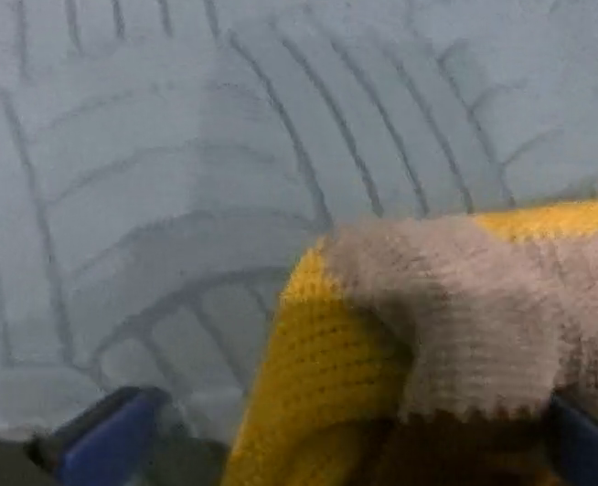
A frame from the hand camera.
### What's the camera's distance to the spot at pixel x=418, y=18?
23.4 cm

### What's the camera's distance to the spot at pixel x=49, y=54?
19.5 cm

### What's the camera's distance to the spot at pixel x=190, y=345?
16.5 cm

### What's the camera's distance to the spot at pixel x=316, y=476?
13.5 cm

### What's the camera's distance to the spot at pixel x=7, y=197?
17.2 cm

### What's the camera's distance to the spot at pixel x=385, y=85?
21.6 cm

